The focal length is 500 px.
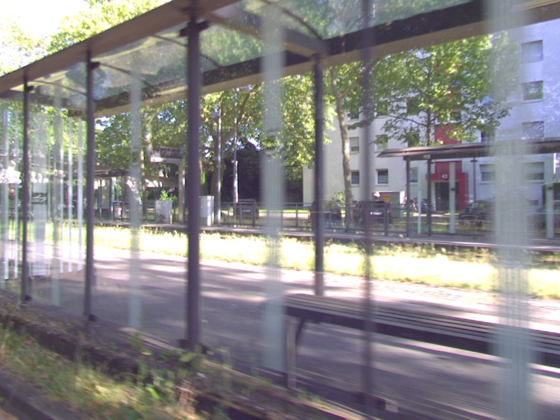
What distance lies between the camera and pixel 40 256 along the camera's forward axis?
6543 mm

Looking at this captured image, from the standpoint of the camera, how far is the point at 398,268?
32.4ft

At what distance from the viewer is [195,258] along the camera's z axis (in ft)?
39.4

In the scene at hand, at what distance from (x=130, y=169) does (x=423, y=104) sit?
125ft

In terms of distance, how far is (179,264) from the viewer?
36.2 feet

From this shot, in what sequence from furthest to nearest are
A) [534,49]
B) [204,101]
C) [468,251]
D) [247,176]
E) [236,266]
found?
1. [468,251]
2. [236,266]
3. [204,101]
4. [247,176]
5. [534,49]

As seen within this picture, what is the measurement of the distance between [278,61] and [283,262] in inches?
327

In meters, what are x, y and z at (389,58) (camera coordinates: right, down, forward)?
(0.54, -0.72, 2.42)

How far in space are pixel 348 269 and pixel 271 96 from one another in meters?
7.13

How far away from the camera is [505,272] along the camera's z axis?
9538 millimetres

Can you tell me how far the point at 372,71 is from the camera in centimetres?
234

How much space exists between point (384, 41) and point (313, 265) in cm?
800

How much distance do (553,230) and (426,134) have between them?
38.7m

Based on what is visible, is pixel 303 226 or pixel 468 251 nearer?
pixel 303 226

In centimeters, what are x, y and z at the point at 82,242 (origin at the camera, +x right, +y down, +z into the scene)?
(-278, 43, 701)

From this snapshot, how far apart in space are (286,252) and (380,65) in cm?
869

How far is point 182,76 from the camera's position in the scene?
10.6 ft

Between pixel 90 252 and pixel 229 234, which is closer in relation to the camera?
pixel 90 252

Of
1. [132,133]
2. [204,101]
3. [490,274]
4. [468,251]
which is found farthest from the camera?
[468,251]

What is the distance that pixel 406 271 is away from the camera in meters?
8.95

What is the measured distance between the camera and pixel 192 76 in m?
3.25

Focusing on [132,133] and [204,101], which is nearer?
[204,101]

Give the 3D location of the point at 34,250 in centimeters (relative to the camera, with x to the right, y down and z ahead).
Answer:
(-322, 51, 653)
